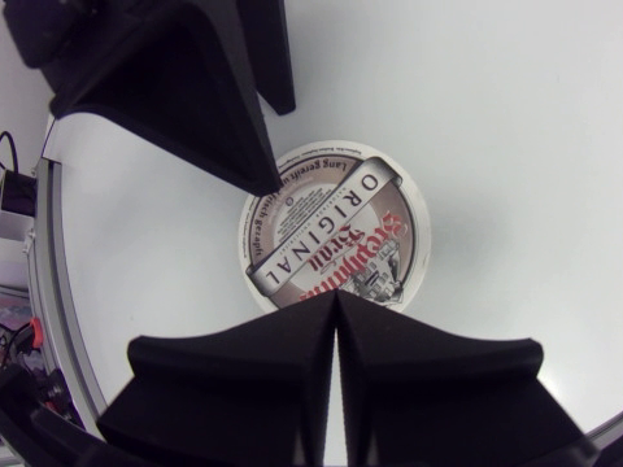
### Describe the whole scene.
A round printed beer coaster with a banner reading "ORIGINAL" lies on a smooth white surface. Dark gripper parts reach in from the top and bottom of the view. Some cluttered equipment is visible past the edge of the surface on the left.

### Kindly provide the distance between pixel (335, 191) and pixel (487, 388). Report lengths in centimetres. Reply in plain English.
The vector from pixel (335, 191) to pixel (487, 388) has a length of 11.6 cm.

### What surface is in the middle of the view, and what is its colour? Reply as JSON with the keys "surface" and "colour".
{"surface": "smooth tabletop", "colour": "white"}

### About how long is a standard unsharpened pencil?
About 19 cm (7.5 inches)

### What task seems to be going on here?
Possibly picking up or placing a coaster

### Please determine how far apart the coaster near (331, 240) and pixel (518, 27) are. Report lengths in centimetres. Reply in plain English.
Measured in 3D, the distance from the coaster near (331, 240) to pixel (518, 27) is 17.7 cm.

### From the camera, how far is the coaster near (331, 240) in centimetres? Reply in plain English.
The photo places the coaster near (331, 240) at a depth of 14.3 cm.

